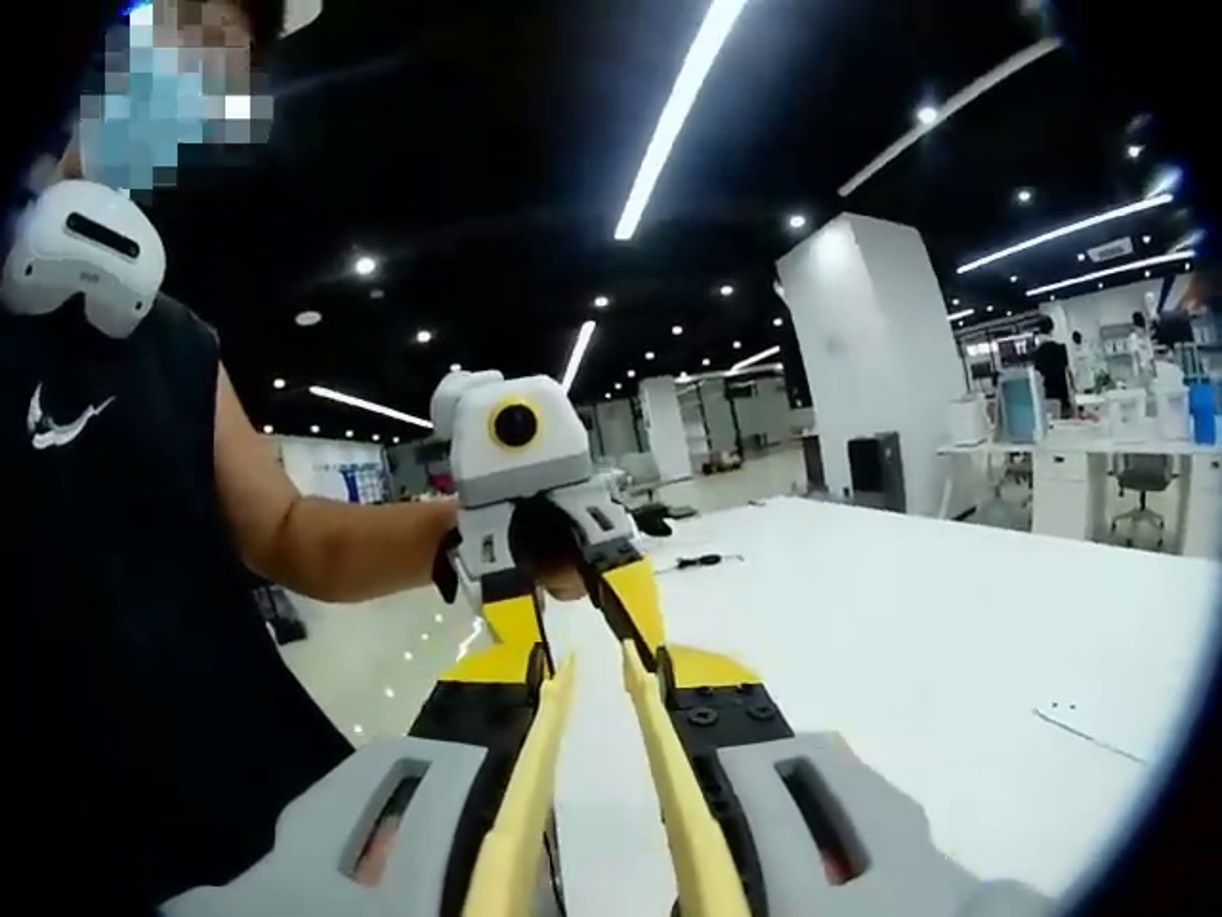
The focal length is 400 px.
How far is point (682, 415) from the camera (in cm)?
571.8
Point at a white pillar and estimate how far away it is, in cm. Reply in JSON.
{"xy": [659, 400], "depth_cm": 558.4}
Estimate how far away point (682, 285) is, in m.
3.745
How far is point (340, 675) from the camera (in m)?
2.279
